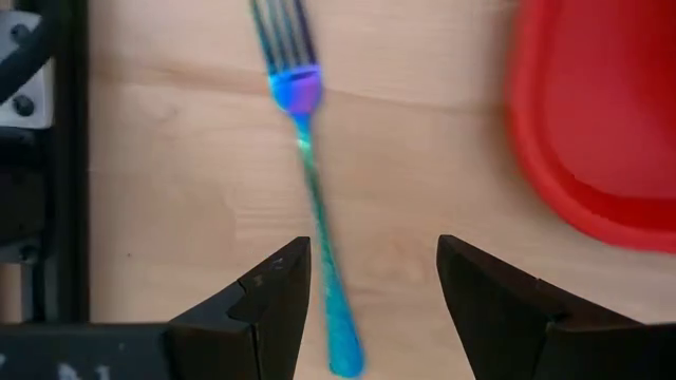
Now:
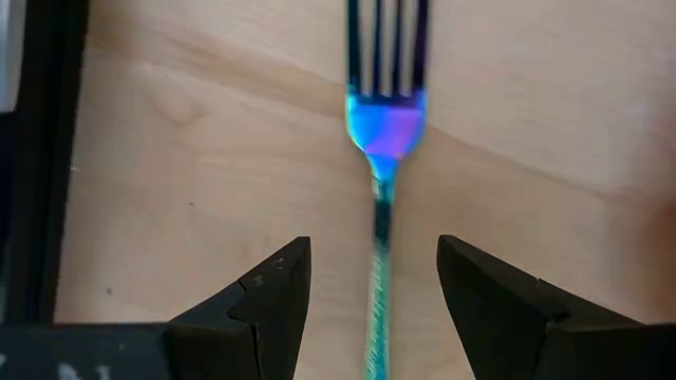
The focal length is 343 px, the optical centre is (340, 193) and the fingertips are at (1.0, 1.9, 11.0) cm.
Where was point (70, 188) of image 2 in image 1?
[90, 185]
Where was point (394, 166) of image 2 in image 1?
[307, 119]
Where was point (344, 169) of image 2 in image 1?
[276, 130]
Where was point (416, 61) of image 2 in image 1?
[306, 41]
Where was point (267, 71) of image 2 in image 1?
[214, 73]
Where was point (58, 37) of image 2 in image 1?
[72, 78]
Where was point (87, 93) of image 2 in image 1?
[94, 114]
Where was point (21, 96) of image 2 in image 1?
[54, 119]
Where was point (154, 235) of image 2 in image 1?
[156, 206]
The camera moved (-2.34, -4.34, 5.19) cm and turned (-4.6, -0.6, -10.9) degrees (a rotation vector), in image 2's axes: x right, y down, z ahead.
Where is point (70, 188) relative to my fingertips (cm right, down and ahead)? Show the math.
Match in image 1: (90, 185)
Lens distortion: small
Corrected for the turn = (90, 185) rotated by (4.6, 0.6, 10.9) degrees = (101, 111)
Disparity in y = 111 - 188 = -77 px
Pixels from centre = 111 - 193 = -82 px
Depth = (focal length * move down - pixels from centre * move ahead) / disparity = (343 * (-4.34) - (-82) * 5.19) / (-77) = (-1488.62 - (-425.58)) / (-77) = -1063.04 / (-77) = 13.8 cm
Right of the camera = (x - centre x) * depth / focal length = (70 - 340) * 13.8 / 343 = -10.9 cm
Down from the camera = (y - centre y) * depth / focal length = (188 - 193) * 13.8 / 343 = -0.2 cm
Offset = (right, down, depth) - fingertips = (-10.9, -0.2, 13.8) - (1.0, 1.9, 11.0) = (-11.9, -2.1, 2.8) cm
Between the fingers? no
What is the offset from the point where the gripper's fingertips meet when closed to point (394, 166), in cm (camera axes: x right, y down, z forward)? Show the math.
Match in image 1: (307, 119)
Lens distortion: small
Corrected for the turn = (307, 119) rotated by (4.6, 0.6, 10.9) degrees = (327, 85)
Disparity in y = 85 - 166 = -81 px
Pixels from centre = 85 - 193 = -108 px
Depth = (focal length * move down - pixels from centre * move ahead) / disparity = (343 * (-4.34) - (-108) * 5.19) / (-81) = (-1488.62 - (-560.52)) / (-81) = -928.1 / (-81) = 11.5 cm
Right of the camera = (x - centre x) * depth / focal length = (394 - 340) * 11.5 / 343 = 1.8 cm
Down from the camera = (y - centre y) * depth / focal length = (166 - 193) * 11.5 / 343 = -0.9 cm
Offset = (right, down, depth) - fingertips = (1.8, -0.9, 11.5) - (1.0, 1.9, 11.0) = (0.8, -2.8, 0.5) cm
Between the fingers? no
